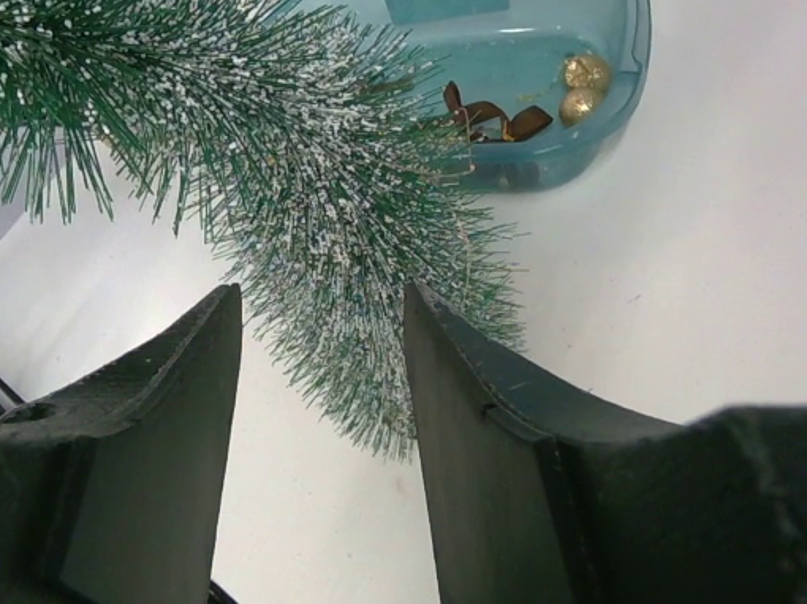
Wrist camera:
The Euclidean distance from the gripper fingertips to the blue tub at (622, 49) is 41 centimetres.
